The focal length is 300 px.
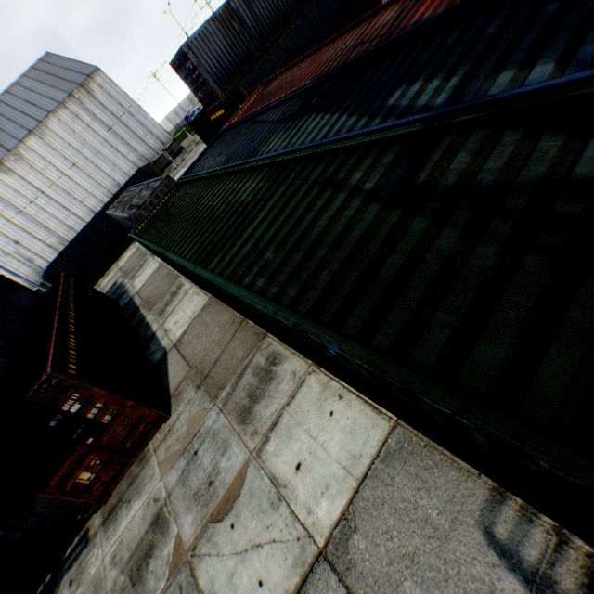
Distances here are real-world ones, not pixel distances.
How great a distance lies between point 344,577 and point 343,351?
3.71 metres

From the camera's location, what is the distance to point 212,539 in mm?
5254

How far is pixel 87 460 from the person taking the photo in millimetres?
7156

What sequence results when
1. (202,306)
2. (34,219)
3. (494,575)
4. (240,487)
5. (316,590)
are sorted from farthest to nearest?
(34,219), (202,306), (240,487), (316,590), (494,575)

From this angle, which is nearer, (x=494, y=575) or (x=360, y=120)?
(x=494, y=575)

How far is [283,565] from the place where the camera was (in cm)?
434

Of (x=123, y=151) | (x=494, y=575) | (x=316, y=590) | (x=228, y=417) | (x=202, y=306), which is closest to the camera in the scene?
(x=494, y=575)

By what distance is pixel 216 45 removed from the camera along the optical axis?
16.6m

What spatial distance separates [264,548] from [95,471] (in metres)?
5.17

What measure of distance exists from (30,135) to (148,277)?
28683 millimetres

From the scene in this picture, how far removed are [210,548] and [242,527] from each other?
0.77 metres

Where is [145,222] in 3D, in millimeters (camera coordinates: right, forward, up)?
(-5237, 10250, 2579)

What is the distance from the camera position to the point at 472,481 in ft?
11.9

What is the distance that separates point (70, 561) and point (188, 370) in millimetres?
5045

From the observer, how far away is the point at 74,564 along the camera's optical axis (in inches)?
276

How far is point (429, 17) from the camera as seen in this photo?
511 centimetres

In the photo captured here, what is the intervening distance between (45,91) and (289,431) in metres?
47.6

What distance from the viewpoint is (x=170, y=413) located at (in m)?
8.12

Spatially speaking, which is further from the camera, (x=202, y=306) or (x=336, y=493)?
(x=202, y=306)

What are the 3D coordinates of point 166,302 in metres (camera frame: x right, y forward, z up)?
(-5.70, 12.98, -0.22)

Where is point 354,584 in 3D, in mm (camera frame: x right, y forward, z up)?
(718, 3738, -3616)

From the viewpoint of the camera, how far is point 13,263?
31406 millimetres

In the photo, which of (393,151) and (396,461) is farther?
(396,461)
